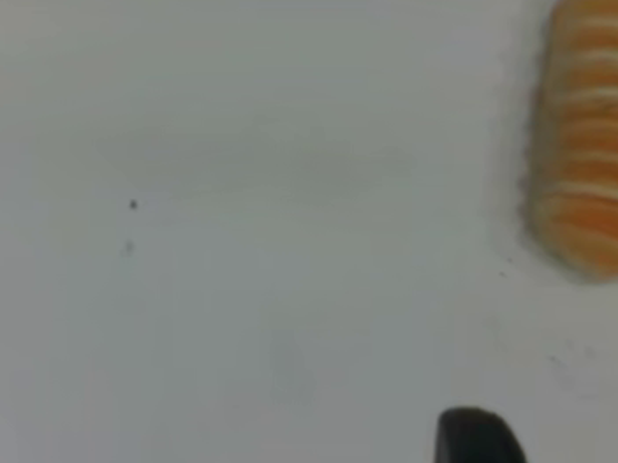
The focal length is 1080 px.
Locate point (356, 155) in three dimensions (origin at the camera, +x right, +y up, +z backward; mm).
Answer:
(22, 35, -494)

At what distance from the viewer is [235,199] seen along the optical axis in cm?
48.2

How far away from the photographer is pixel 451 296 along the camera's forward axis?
18.53 inches

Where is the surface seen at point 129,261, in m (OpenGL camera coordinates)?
(-0.079, -0.013, -0.468)

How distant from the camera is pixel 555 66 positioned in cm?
49.4

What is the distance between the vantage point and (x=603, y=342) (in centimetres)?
46.7

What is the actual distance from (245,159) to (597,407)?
0.610 feet

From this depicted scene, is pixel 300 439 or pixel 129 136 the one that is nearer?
pixel 300 439

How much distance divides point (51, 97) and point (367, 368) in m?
0.191

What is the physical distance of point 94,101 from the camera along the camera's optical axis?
49.6cm

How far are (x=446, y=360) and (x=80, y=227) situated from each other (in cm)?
16.9

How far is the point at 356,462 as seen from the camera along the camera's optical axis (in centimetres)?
44.2

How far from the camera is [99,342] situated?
45.4 cm

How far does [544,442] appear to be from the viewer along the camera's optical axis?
44.9 cm

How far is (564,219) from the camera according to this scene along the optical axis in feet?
1.491

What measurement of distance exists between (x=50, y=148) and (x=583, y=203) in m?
0.235

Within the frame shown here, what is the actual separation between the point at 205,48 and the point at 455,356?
186mm

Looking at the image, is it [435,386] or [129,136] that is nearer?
[435,386]

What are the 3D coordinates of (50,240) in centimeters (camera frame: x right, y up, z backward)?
(-11.4, -0.4, -47.0)

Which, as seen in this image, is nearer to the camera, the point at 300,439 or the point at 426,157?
the point at 300,439

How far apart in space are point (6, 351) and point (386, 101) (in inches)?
8.09
